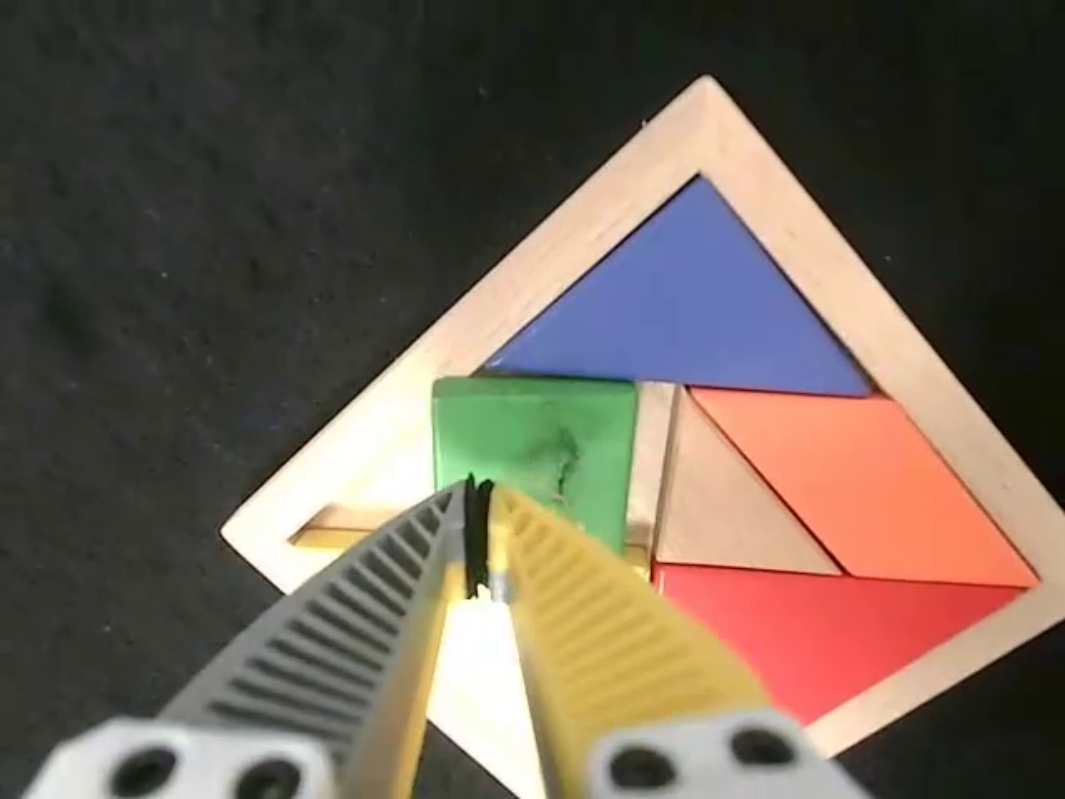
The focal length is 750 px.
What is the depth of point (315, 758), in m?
0.070
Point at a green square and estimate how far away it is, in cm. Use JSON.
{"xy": [536, 451], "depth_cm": 14.0}
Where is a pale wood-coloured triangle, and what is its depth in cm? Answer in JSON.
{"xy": [724, 508], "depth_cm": 14.4}
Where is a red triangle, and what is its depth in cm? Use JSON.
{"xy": [816, 633], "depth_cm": 15.2}
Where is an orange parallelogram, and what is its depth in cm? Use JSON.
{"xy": [857, 483], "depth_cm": 14.0}
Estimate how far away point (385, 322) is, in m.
0.136
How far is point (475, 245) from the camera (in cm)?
13.0
